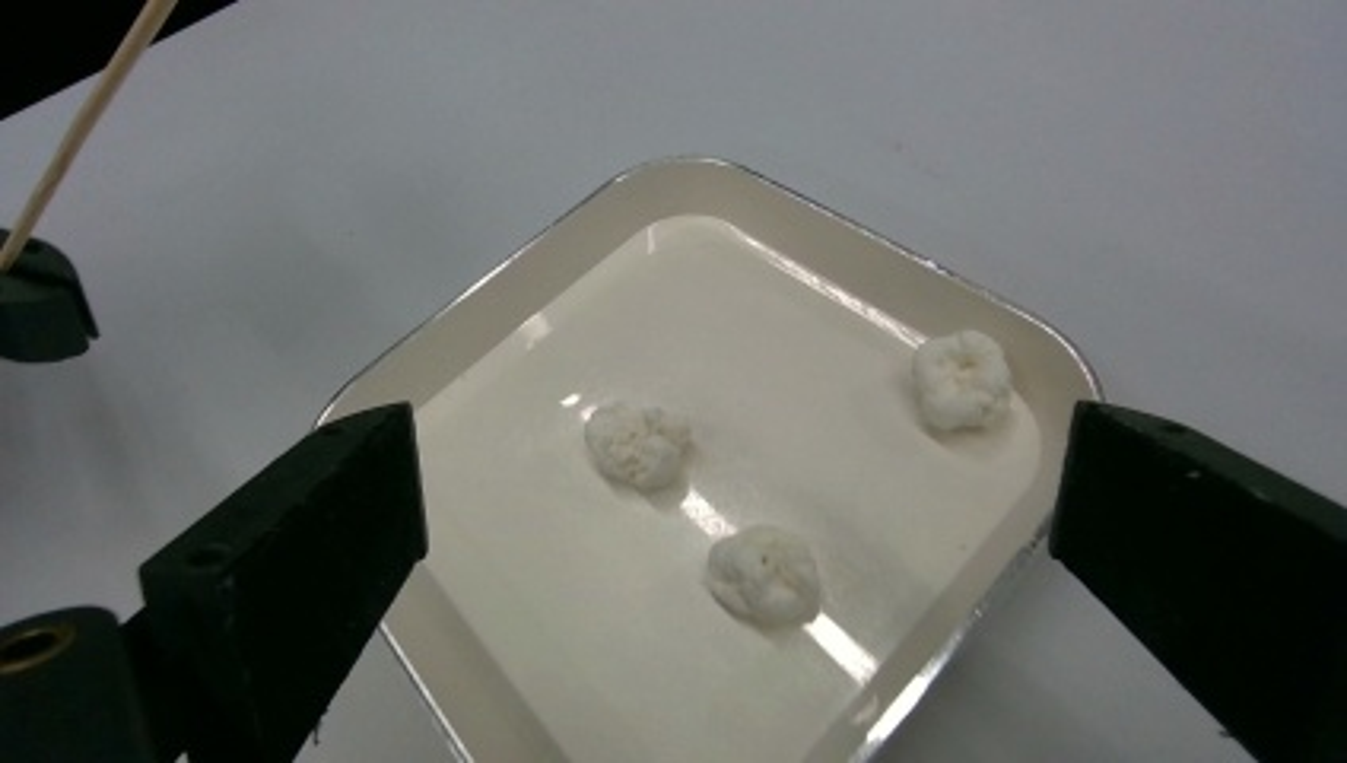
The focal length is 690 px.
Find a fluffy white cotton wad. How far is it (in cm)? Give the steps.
Location: (961, 373)
Opposite edges: (955, 336), (970, 427)
Apparent size = √((970 - 955)² + (427 - 336)²) = 92 px
Real size ≈ 2.2 cm
Distance from the camera = focal length · real size / apparent size = 690 · 2.2 / 92 = 16.5 cm
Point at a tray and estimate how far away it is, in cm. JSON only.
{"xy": [703, 300], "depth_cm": 20.1}
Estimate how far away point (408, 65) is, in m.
0.32
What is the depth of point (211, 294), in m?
0.25
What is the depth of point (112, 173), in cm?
31.5
